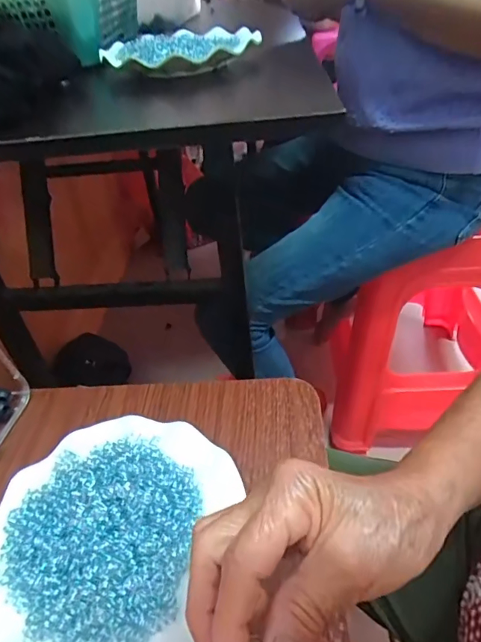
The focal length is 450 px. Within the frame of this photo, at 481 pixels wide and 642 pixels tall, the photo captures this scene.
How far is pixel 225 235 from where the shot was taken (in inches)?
22.92

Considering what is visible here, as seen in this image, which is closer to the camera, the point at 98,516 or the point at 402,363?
the point at 98,516

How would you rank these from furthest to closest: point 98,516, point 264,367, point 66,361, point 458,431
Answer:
point 66,361, point 264,367, point 98,516, point 458,431

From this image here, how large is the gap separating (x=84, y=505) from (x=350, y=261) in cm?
46.6

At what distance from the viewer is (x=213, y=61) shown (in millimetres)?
494

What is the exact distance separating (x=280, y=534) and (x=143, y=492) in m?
0.15

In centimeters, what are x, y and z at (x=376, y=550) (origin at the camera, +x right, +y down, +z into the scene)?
(5.8, 9.8, 19.2)

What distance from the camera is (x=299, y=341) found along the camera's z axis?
128.4 centimetres

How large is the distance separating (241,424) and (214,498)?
0.08 metres

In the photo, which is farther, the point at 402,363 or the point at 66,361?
the point at 402,363

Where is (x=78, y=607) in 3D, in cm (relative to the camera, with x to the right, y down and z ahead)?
(-9.9, 17.5, 27.5)

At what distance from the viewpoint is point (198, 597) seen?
207 millimetres

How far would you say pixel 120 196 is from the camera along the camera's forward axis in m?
1.33

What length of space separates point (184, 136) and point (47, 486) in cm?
30.2

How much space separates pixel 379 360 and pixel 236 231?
0.40 m

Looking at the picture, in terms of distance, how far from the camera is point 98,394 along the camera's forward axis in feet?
1.43

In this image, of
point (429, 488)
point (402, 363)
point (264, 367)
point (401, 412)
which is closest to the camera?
point (429, 488)

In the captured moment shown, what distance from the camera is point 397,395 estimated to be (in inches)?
33.60

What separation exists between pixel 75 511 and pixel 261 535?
0.567 feet

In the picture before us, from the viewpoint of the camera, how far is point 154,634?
264 mm

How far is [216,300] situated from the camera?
65.0 centimetres

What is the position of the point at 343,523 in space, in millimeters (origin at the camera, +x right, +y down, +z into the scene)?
(45, 88, 196)

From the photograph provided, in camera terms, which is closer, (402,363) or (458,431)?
(458,431)
